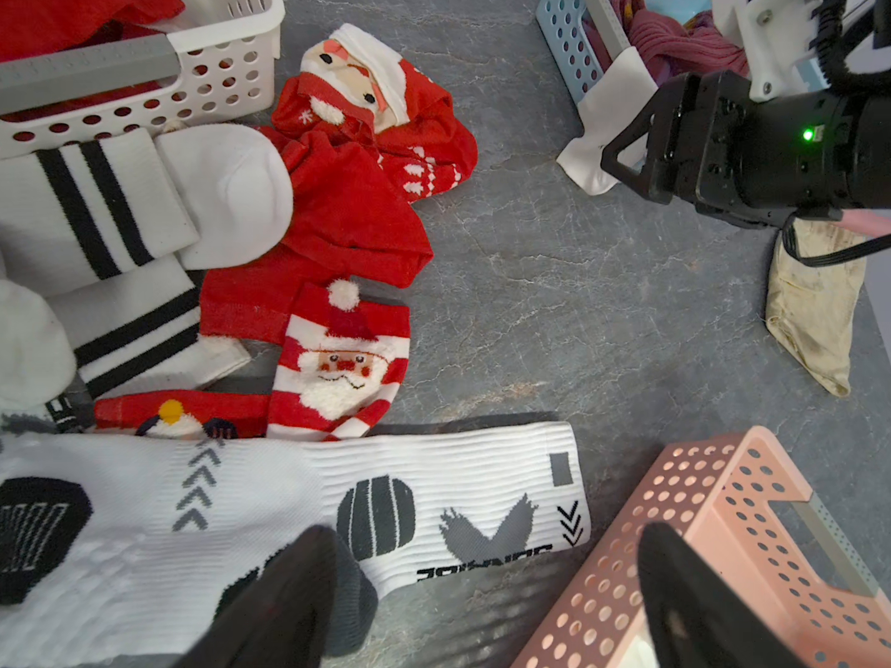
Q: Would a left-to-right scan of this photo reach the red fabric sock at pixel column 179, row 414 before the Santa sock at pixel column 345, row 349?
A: yes
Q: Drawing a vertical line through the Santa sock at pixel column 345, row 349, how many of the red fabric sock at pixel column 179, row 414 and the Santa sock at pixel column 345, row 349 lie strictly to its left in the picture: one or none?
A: one
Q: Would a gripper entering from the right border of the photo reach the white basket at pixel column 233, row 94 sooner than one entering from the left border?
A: no
